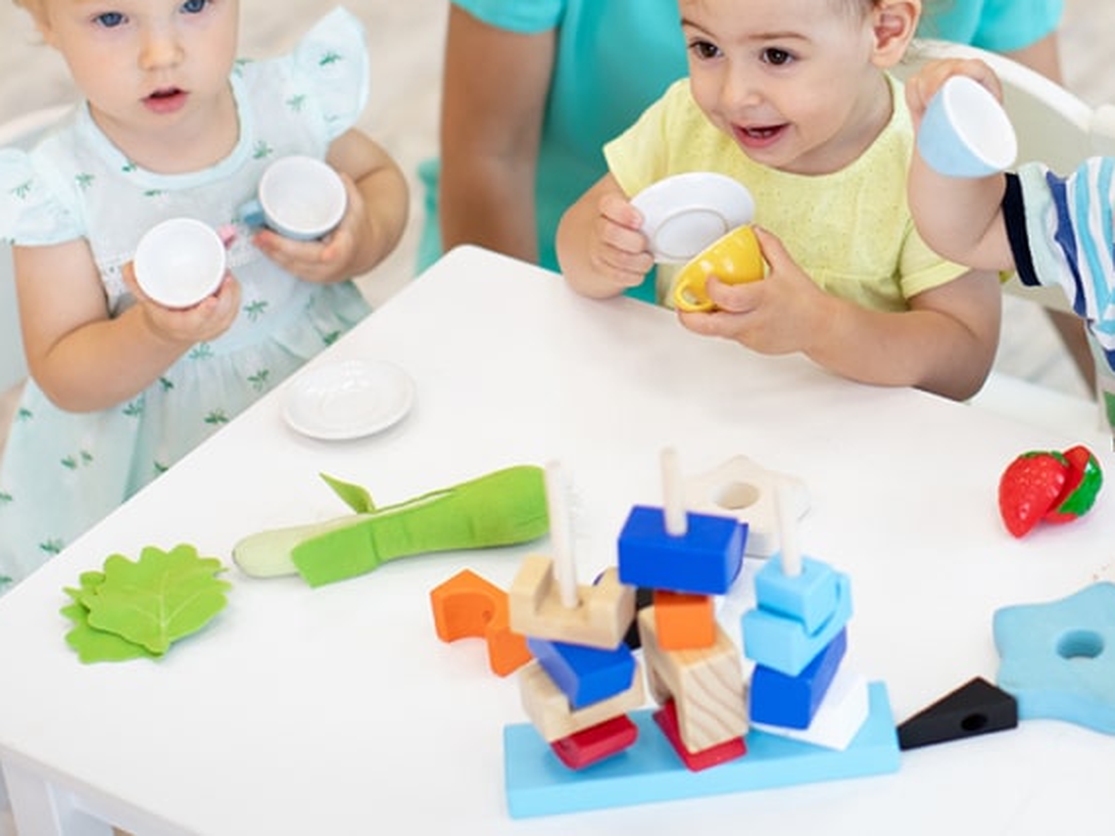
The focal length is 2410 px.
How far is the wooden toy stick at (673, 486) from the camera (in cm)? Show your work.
Endpoints: (667, 447), (678, 537)
True span ≈ 4.2 cm
Span in pixels = √((678 − 667)² + (537 − 447)²) = 91 px
Depth = focal length × true span ÷ span in pixels = 2410 × 4.2 ÷ 91 = 111.2 cm
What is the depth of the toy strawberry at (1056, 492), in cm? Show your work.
Endpoints: (998, 488), (1101, 488)
True span ≈ 5.6 cm
Span in pixels = 1101 − 998 = 103 px
Depth = focal length × true span ÷ span in pixels = 2410 × 5.6 ÷ 103 = 131.0 cm
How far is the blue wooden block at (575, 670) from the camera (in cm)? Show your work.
Endpoints: (532, 657), (636, 665)
True span ≈ 4.8 cm
Span in pixels = √((636 − 532)² + (665 − 657)²) = 104 px
Depth = focal length × true span ÷ span in pixels = 2410 × 4.8 ÷ 104 = 111.2 cm
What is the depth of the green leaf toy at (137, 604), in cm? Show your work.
Endpoints: (62, 610), (229, 597)
True span ≈ 8.8 cm
Span in pixels = √((229 − 62)² + (610 − 597)²) = 168 px
Depth = focal length × true span ÷ span in pixels = 2410 × 8.8 ÷ 168 = 126.2 cm
